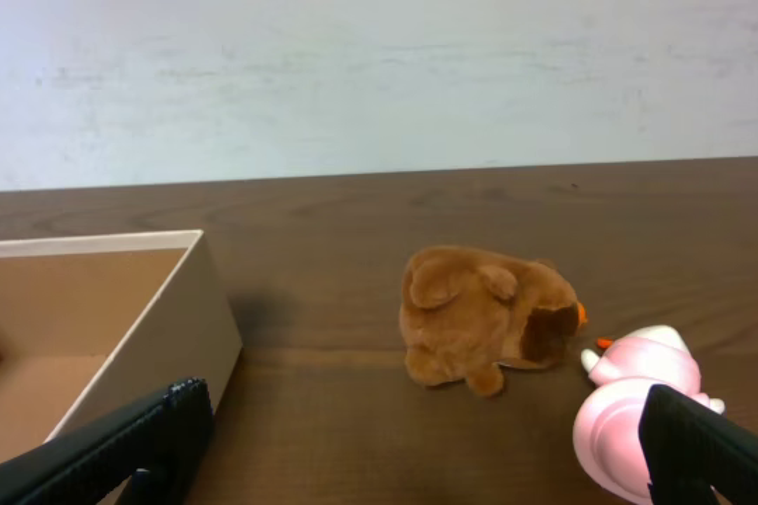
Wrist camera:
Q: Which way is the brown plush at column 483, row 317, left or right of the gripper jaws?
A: Right
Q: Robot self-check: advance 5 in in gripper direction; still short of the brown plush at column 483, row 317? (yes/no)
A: Yes
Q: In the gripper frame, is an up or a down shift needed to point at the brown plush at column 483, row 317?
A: Down
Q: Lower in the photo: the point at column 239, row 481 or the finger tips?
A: The point at column 239, row 481
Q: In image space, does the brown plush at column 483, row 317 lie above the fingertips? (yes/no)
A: Yes
